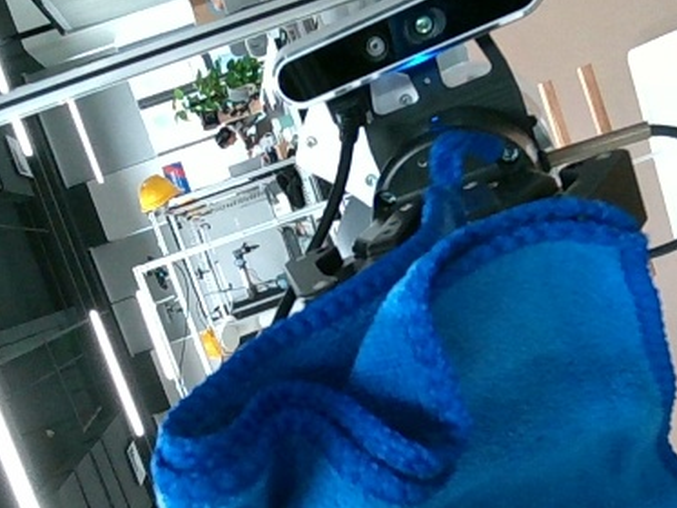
closer one (point (412, 474), point (668, 499))	Point (412, 474)
distance from point (236, 461) to point (412, 474)	2.8 cm
closer: point (236, 461) or point (447, 307)	Point (236, 461)
Distance (point (322, 31), point (447, 307))	16.2 cm
point (402, 385) range from camera	11.5 cm
point (253, 385) depth from viewpoint	11.8 cm
sensor-to-point (322, 31) distance	25.8 cm
